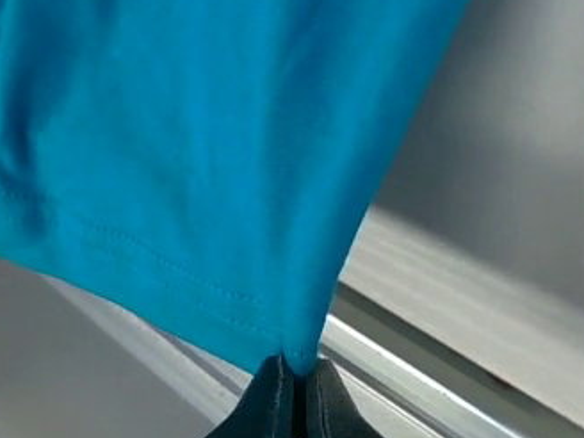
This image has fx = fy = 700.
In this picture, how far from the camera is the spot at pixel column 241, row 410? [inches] 4.2 in.
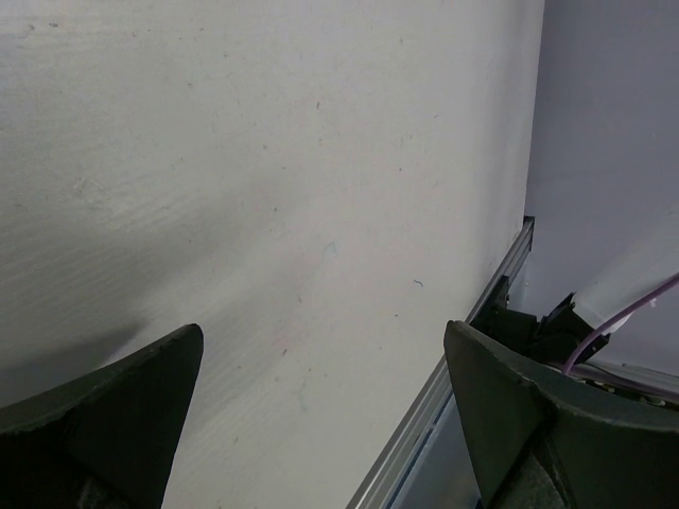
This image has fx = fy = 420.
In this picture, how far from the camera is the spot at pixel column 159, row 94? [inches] 5.6 in.
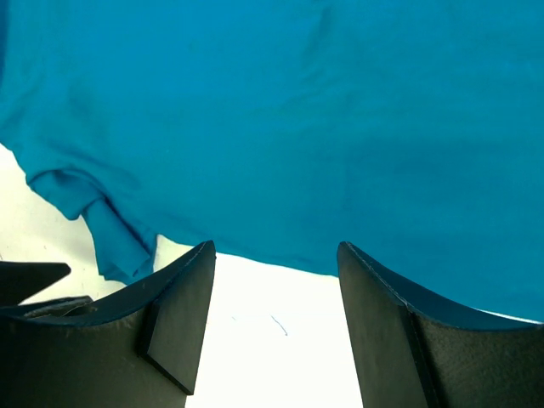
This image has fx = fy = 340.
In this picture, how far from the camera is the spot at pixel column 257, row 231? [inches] 10.8 in.
